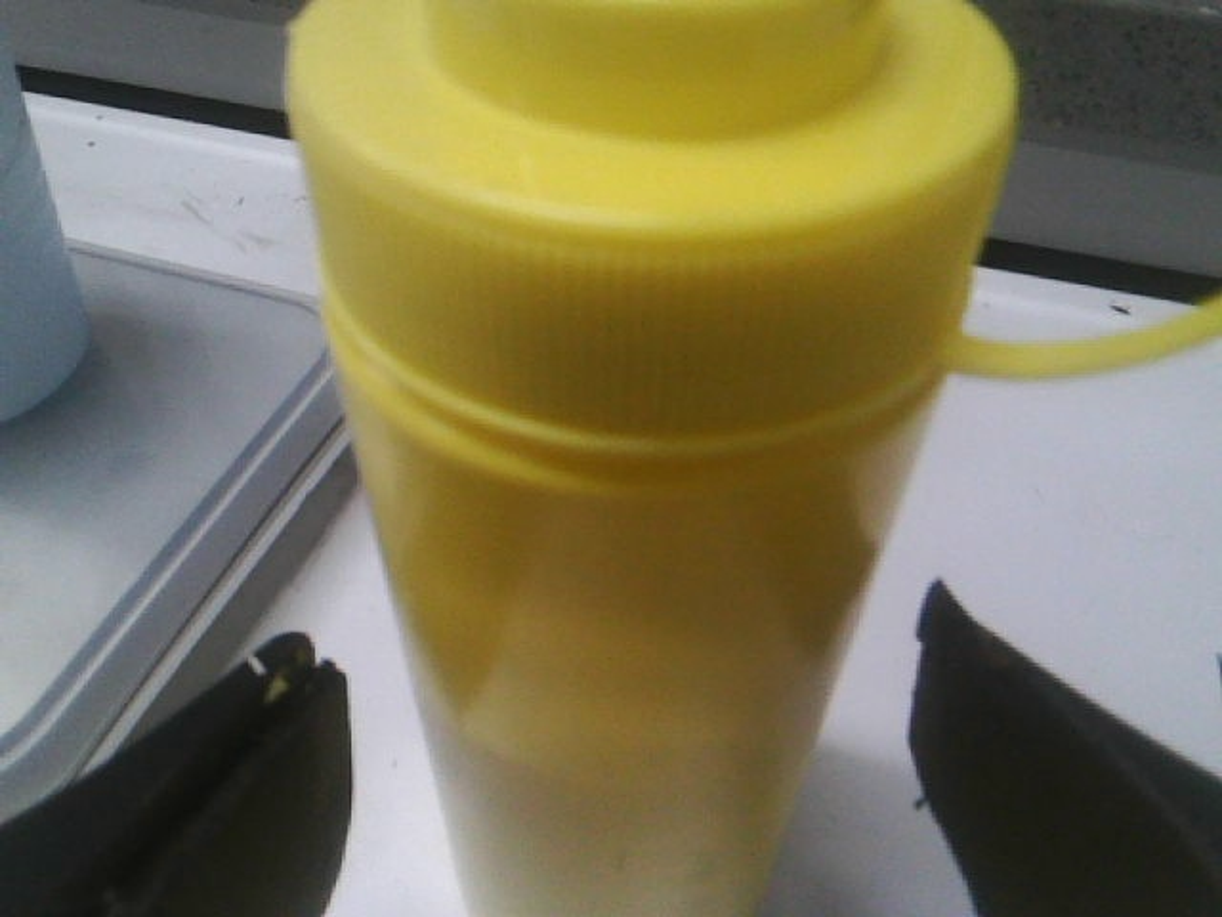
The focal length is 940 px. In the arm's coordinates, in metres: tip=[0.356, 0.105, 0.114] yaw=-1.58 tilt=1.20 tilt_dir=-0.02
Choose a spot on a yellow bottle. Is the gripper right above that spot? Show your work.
Yellow bottle: pixel (652, 243)
Spot straight below the gripper: (629, 694)
Error right in the image ≈ 0.001 m
Error up in the image ≈ -0.004 m
Image right, in the arm's axes = (cos(yaw), sin(yaw)) = (cos(-1.58), sin(-1.58)) = (-0.009, -1.000)
Image up, in the arm's axes = (-sin(yaw), cos(yaw)) = (1.000, -0.009)
Move = error right × image right + error up × image up = 0.001 × (-0.009, -1.000) + (-0.004) × (1.000, -0.009) = (-0.004, -0.001) m
Target = tip + move = (0.356, 0.105) + (-0.004, -0.001) = (0.352, 0.104) m
Distance to move = √((-0.004)² + (-0.001)²) = 0.004 m
Lined up (within 0.02 m)? 0.004 < 0.02, so yes
